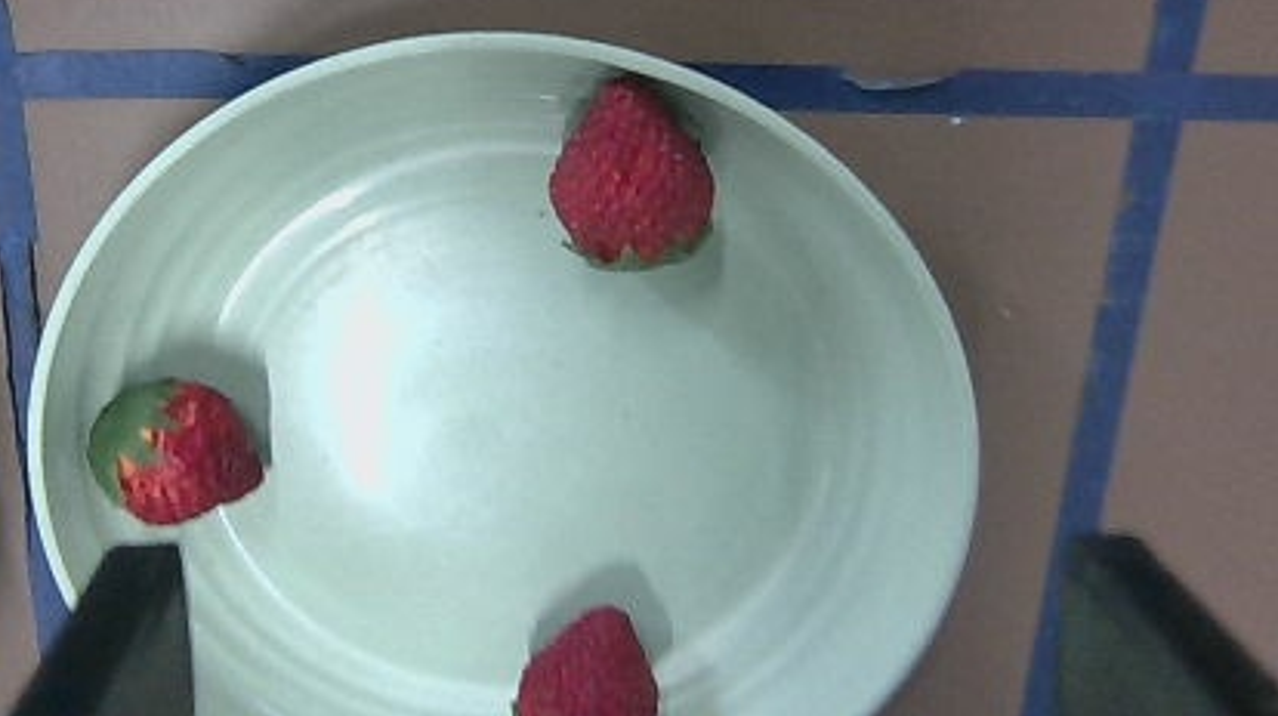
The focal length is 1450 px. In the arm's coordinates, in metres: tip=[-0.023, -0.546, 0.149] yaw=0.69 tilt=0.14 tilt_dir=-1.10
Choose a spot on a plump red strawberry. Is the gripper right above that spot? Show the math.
Plump red strawberry: pixel (631, 186)
Going straight down, the gripper lands at: (608, 215)
Error right in the picture ≈ 0.004 m
Error up in the picture ≈ 0.006 m
Picture right, in the arm's axes = (cos(yaw), sin(yaw)) = (cos(0.69), sin(0.69)) = (0.771, 0.637)
Picture up, in the arm's axes = (-sin(yaw), cos(yaw)) = (-0.637, 0.771)
Move = error right · picture right + error up · picture up = 0.004 · (0.771, 0.637) + 0.006 · (-0.637, 0.771) = (-0.001, 0.007) m
Target = tip + move = (-0.023, -0.546) + (-0.001, 0.007) = (-0.024, -0.539) m
Length of the move = √((-0.001)² + 0.007²) = 0.007 m
Lined up (within 0.02 m)? 0.007 < 0.02, so yes
